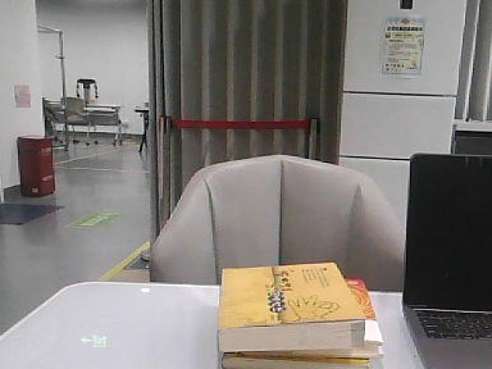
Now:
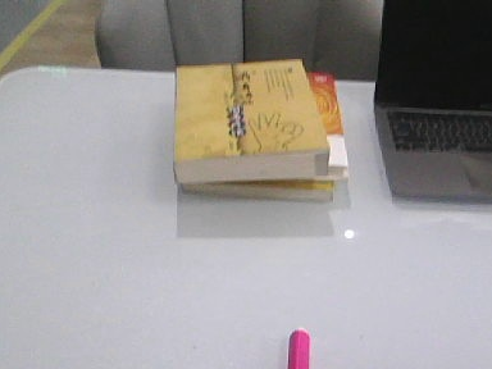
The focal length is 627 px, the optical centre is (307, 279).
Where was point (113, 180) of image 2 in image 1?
[156, 358]
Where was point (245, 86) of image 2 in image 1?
[284, 279]
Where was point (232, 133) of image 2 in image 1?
[273, 310]
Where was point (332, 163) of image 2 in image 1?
[367, 339]
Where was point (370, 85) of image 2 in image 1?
[398, 294]
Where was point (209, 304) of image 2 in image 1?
out of view
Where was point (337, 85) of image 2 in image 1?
[367, 293]
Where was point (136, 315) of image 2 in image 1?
out of view
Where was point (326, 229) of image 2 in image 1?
out of view
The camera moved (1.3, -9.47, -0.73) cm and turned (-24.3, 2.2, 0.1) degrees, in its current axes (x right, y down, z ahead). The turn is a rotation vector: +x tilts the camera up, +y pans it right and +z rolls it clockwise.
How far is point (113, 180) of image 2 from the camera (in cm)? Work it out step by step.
In image 1: (156, 358)
Lens distortion: small
Without the rotation = (156, 358) rotated by (24.3, -2.2, -0.1) degrees = (124, 86)
Shift in y = 86 − 180 = -94 px
Pixels from centre = 86 − 279 = -193 px
Depth = (focal length × move down − pixels from centre × move ahead) ÷ shift = (627 × (-9.47) − (-193) × (-0.73)) ÷ (-94) = (-5937.69 − 140.89) ÷ (-94) = -6078.58 ÷ (-94) = 64.7 cm
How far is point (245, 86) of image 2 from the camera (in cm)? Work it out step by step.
In image 1: (284, 279)
Lens distortion: small
Without the rotation = (284, 279) rotated by (24.3, -2.2, -0.1) degrees = (256, -4)
Shift in y = -4 − 86 = -90 px
Pixels from centre = -4 − 279 = -283 px
Depth = (focal length × move down − pixels from centre × move ahead) ÷ shift = (627 × (-9.47) − (-283) × (-0.73)) ÷ (-90) = (-5937.69 − 206.59) ÷ (-90) = -6144.28 ÷ (-90) = 68.3 cm
